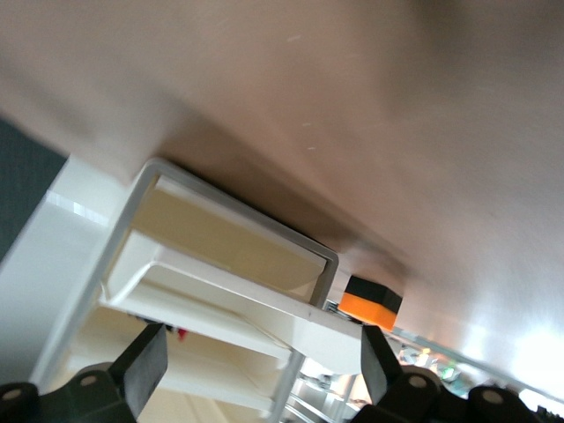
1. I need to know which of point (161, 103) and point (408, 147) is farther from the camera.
Point (161, 103)
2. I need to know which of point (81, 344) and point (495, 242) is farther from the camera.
Point (81, 344)
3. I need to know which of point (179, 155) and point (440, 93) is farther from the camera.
Point (179, 155)
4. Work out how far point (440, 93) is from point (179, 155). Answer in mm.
286 mm
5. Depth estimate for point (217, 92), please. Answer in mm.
195 mm
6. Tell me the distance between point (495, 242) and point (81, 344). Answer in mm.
405 mm
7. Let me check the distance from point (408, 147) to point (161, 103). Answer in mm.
175 mm
